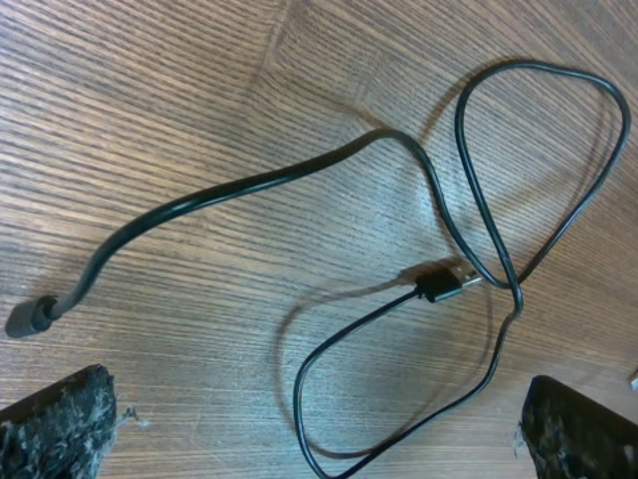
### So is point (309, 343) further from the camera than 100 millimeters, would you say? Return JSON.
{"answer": true}

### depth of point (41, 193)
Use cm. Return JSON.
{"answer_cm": 12.6}

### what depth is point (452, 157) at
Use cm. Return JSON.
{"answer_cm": 18.4}

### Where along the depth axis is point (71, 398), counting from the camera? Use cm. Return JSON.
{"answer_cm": 8.0}

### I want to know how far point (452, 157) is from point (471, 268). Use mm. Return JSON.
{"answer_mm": 63}

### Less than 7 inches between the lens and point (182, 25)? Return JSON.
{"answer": true}

